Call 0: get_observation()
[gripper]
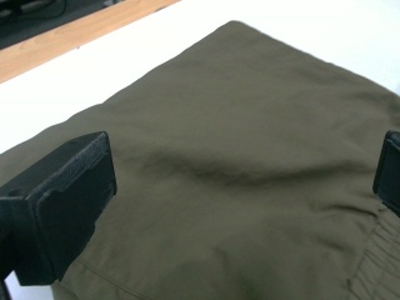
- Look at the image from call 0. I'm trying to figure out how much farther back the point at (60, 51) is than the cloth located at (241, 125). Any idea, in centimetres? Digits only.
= 13.3
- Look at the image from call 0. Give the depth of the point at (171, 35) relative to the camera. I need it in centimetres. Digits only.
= 34.0
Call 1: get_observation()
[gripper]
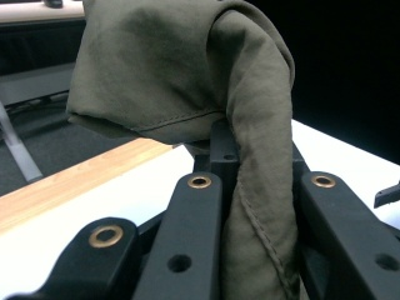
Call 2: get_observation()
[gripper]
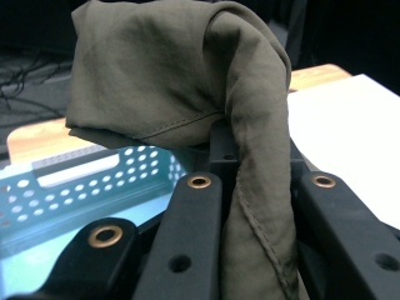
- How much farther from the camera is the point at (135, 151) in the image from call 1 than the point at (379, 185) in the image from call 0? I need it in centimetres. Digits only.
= 46.7
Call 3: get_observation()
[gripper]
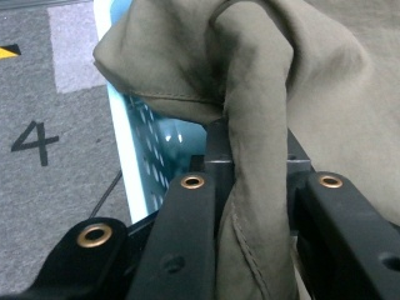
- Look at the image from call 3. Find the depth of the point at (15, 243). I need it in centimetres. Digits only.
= 80.8
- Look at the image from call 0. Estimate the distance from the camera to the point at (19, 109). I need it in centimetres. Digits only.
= 27.0
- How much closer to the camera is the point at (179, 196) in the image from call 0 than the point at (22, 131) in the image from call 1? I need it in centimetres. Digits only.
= 156.7
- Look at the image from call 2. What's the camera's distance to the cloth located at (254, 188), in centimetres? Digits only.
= 7.6
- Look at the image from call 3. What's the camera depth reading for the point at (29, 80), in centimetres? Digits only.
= 97.3
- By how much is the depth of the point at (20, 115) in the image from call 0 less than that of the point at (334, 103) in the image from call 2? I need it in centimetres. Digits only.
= 32.3
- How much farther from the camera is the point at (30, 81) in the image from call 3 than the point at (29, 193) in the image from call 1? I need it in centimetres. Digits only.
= 51.4
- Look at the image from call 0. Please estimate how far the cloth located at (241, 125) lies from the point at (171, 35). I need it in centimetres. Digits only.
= 19.0
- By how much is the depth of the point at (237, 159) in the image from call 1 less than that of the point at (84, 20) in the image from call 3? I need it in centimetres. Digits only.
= 96.2
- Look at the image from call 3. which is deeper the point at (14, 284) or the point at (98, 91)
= point at (98, 91)
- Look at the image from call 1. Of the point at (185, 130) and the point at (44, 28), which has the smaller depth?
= point at (185, 130)
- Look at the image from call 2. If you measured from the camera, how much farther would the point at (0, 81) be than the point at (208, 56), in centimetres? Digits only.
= 153.6
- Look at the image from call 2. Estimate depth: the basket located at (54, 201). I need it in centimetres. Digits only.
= 30.7
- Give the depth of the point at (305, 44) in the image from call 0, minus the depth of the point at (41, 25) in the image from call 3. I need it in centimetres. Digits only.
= -72.1
